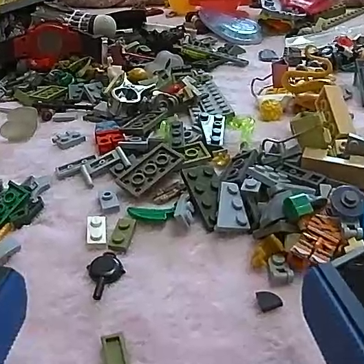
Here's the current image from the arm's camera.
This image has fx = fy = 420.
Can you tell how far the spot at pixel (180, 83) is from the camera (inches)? 10.8 in
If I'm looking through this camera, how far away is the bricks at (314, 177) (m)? 0.189 m
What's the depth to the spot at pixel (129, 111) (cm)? 25.3 cm
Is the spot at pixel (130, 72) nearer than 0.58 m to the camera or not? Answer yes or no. yes
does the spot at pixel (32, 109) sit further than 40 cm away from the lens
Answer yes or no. no
